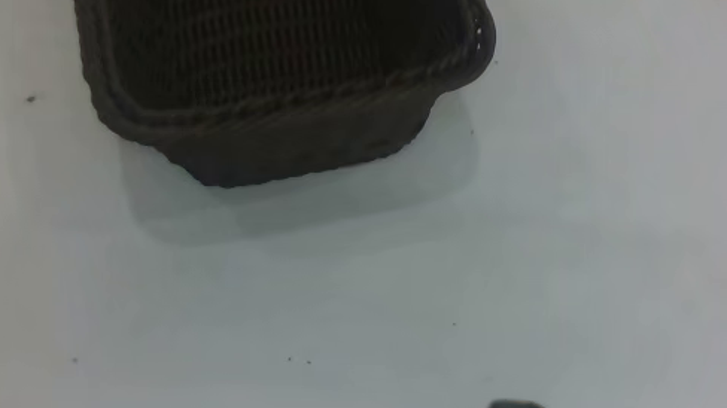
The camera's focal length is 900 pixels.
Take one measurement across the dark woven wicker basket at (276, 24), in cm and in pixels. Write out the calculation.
Real size: about 19.4 cm
Opposite edges: (79, 31), (493, 31)
Apparent size = 493 - 79 = 414 px
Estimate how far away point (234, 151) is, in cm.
44.2
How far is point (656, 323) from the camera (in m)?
0.467
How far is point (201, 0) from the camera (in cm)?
55.9
